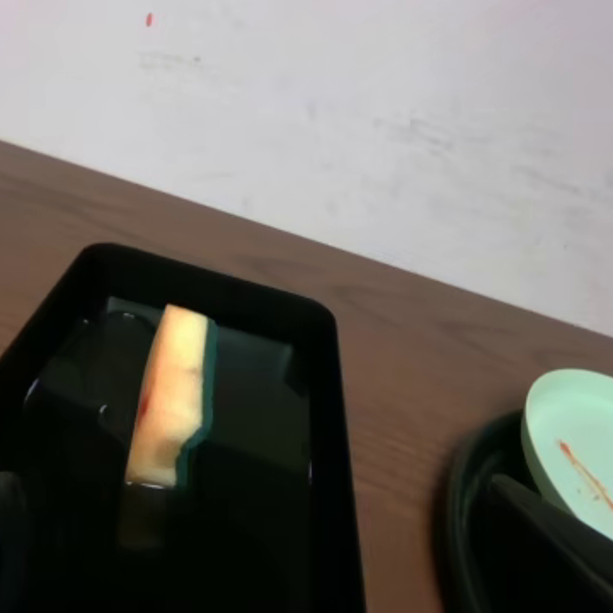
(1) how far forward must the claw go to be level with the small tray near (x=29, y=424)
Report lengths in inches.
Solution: The small tray near (x=29, y=424) is 6.7 inches ahead.
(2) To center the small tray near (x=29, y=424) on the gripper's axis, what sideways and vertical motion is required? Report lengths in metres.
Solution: Shift 0.120 metres left and 0.116 metres down.
